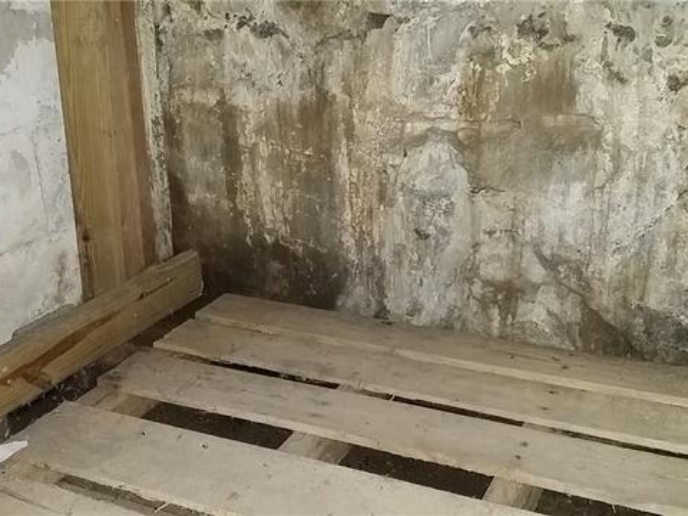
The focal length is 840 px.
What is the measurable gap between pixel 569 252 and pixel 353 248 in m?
0.55

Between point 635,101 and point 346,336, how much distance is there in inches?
34.2

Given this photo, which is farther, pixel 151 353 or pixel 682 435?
pixel 151 353

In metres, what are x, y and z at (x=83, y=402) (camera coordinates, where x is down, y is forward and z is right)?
(0.32, 1.87, -0.59)

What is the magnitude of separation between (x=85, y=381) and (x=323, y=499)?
2.62ft

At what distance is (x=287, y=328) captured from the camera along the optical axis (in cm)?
214

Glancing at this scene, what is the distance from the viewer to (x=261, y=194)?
2.26m

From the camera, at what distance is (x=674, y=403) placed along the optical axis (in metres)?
1.80

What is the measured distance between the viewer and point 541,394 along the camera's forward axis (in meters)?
1.84

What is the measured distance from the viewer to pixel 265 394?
186 cm

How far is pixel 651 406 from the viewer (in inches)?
70.6

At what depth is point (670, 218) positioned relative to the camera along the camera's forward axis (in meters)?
1.87

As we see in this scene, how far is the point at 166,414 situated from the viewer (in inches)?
75.9

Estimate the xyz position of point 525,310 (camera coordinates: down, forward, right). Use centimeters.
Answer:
(13, 207, 44)

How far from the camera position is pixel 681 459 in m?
1.61

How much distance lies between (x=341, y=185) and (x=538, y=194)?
1.63 feet

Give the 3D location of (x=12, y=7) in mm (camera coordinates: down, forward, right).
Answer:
(-545, 1810, -723)

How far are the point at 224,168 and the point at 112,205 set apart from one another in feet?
1.03

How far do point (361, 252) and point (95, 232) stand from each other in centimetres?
69

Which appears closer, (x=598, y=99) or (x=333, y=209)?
(x=598, y=99)

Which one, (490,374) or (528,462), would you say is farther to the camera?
(490,374)
